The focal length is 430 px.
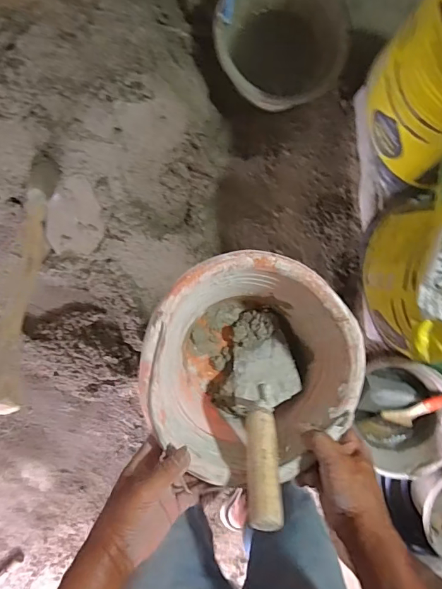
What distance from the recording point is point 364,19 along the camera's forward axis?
103.2 cm

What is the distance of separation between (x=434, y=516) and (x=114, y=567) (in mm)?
912

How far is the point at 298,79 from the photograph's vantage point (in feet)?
3.383

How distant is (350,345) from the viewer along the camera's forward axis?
1.623ft

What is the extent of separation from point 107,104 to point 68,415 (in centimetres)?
75.2

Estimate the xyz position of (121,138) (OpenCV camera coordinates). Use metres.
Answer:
(-0.227, -0.356, 0.971)

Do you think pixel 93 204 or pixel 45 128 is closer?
pixel 45 128

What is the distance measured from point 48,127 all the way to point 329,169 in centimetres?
66.8

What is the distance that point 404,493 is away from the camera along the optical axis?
107.7 centimetres

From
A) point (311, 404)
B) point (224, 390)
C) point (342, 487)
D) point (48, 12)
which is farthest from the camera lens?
point (48, 12)

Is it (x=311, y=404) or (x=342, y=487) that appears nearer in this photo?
(x=342, y=487)

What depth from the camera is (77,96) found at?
0.918 m

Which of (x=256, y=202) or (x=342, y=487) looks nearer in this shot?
(x=342, y=487)

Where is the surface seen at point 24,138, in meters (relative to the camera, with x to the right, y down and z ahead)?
(-0.443, -0.354, 0.963)

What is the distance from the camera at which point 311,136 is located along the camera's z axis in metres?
1.056

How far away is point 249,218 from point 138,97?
372mm

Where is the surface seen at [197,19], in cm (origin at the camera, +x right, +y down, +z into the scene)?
(-6.3, -73.1, 112.9)

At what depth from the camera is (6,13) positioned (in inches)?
38.65

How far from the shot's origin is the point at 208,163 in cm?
98.5

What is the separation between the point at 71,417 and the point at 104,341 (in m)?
0.218

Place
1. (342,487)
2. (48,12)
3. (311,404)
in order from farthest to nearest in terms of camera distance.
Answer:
(48,12) > (311,404) > (342,487)

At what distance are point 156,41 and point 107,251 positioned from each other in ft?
1.603

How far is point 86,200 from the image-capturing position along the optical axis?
103.0 cm
